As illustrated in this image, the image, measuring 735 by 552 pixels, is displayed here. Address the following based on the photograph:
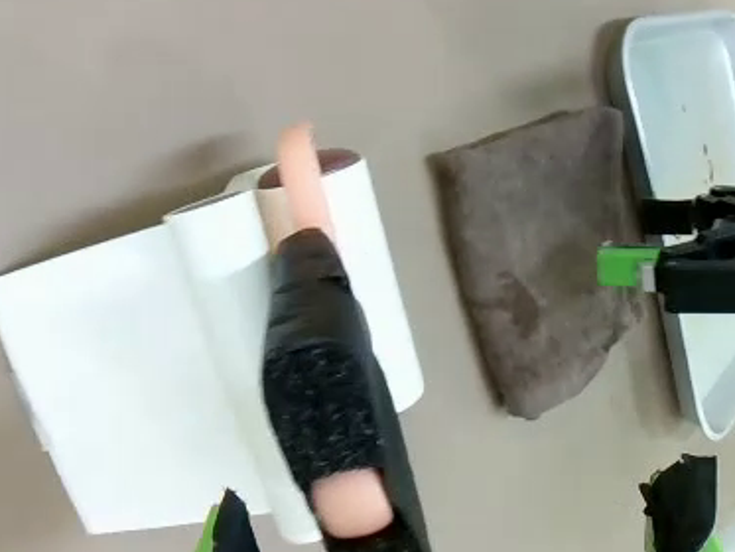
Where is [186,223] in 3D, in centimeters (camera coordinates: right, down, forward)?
(-5.4, -1.6, 20.7)

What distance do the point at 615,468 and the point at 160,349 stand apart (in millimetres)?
374

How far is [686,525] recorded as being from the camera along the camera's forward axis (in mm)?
104

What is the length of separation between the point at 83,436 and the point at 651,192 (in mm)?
423

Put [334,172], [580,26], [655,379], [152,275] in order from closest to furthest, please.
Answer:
[152,275], [334,172], [580,26], [655,379]

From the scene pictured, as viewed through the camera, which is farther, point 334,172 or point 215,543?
point 334,172

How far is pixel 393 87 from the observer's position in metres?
0.36

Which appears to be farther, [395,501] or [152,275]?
[152,275]

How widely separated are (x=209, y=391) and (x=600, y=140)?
319 millimetres

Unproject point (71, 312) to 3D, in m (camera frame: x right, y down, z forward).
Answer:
(-0.105, 0.011, 0.237)

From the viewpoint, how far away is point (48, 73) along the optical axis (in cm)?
25.1

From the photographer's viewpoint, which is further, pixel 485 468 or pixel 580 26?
pixel 580 26

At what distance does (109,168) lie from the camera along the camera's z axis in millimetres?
267

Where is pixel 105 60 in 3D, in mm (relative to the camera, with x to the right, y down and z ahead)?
(-107, -87, 267)

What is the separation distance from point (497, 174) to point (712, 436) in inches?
13.07

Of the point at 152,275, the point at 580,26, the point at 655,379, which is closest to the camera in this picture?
the point at 152,275

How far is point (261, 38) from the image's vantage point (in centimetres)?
31.5

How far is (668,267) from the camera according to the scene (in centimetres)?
33.5

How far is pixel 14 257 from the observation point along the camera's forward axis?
0.795 feet

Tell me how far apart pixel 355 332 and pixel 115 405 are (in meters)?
0.14

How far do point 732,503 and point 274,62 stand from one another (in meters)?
0.63

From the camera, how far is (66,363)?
9.42 inches

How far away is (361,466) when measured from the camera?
14.1cm
